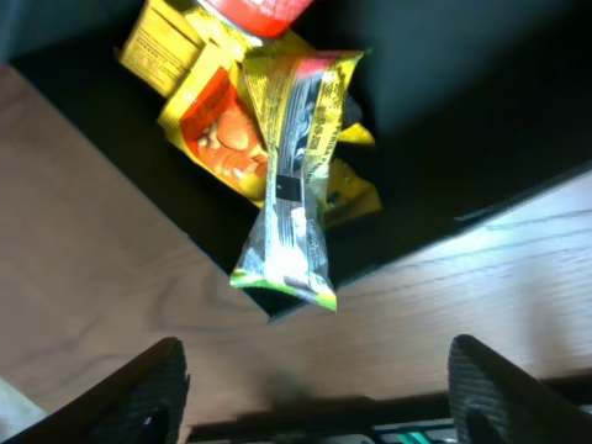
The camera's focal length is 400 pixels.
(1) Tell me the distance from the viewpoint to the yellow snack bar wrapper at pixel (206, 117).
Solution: 202 millimetres
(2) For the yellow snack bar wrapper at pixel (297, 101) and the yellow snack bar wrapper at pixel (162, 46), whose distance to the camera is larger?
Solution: The yellow snack bar wrapper at pixel (162, 46)
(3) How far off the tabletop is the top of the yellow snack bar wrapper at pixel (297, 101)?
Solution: 90 millimetres
